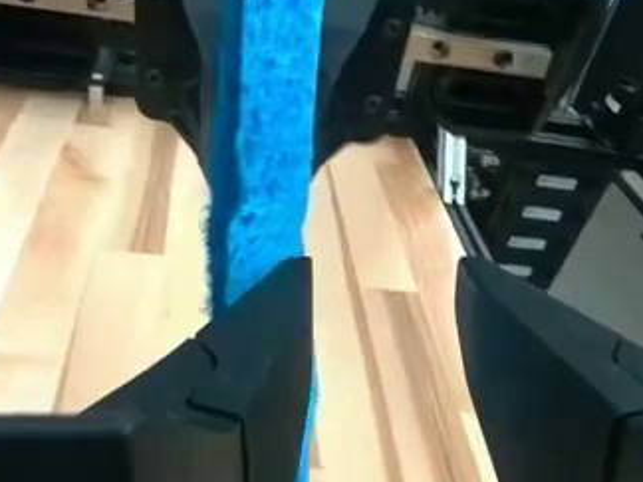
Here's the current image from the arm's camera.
Find the gripper displacement, left-right and up-down in the camera view, that aligns it with the blue brush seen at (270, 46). I need it in cm.
=> The planar move that aligns the end effector with the blue brush is 2.0 centimeters to the left and 3.9 centimeters up.
How far in front of the tool tip does the blue brush sit along the approach axis, ignoring sideways offset? I need it in cm.
=> Looking down the gripper's axis, the fingertips are behind the blue brush by 1.3 centimeters.
